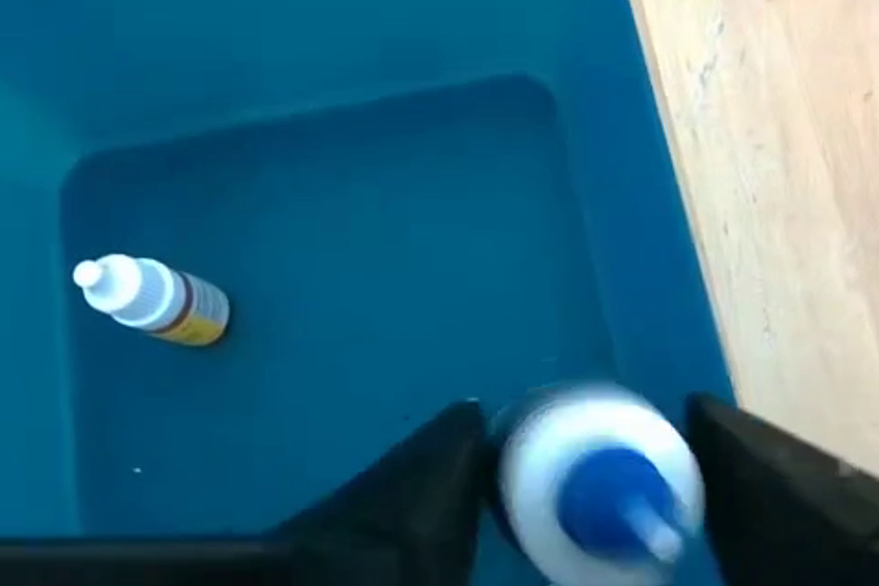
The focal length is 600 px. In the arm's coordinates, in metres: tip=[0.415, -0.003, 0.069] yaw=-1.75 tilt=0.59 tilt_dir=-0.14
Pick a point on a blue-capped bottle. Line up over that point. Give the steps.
Blue-capped bottle: pixel (599, 491)
Where the gripper would land: (586, 413)
Offset right in the picture ≈ -0.001 m
Offset up in the picture ≈ -0.012 m
Picture right, in the arm's axes = (cos(yaw), sin(yaw)) = (cos(-1.75), sin(-1.75)) = (-0.178, -0.984)
Picture up, in the arm's axes = (-sin(yaw), cos(yaw)) = (0.984, -0.178)
Move = offset right × picture right + offset up × picture up = -0.001 × (-0.178, -0.984) + (-0.012) × (0.984, -0.178) = (-0.012, 0.003) m
Goal = tip + move = (0.415, -0.003) + (-0.012, 0.003) = (0.403, 0.000) m
Length of the move = √((-0.012)² + 0.003²) = 0.012 m
Lined up before moving (within 0.02 m)? 0.012 < 0.02, so yes
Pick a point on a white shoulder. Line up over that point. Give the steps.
White shoulder: pixel (537, 461)
Where the gripper would land: (586, 413)
Offset right in the picture ≈ -0.010 m
Offset up in the picture ≈ -0.009 m
Picture right, in the arm's axes = (cos(yaw), sin(yaw)) = (cos(-1.75), sin(-1.75)) = (-0.178, -0.984)
Picture up, in the arm's axes = (-sin(yaw), cos(yaw)) = (0.984, -0.178)
Move = offset right × picture right + offset up × picture up = -0.010 × (-0.178, -0.984) + (-0.009) × (0.984, -0.178) = (-0.007, 0.011) m
Goal = tip + move = (0.415, -0.003) + (-0.007, 0.011) = (0.408, 0.008) m
Length of the move = √((-0.007)² + 0.011²) = 0.013 m
Lined up before moving (within 0.02 m)? 0.013 < 0.02, so yes
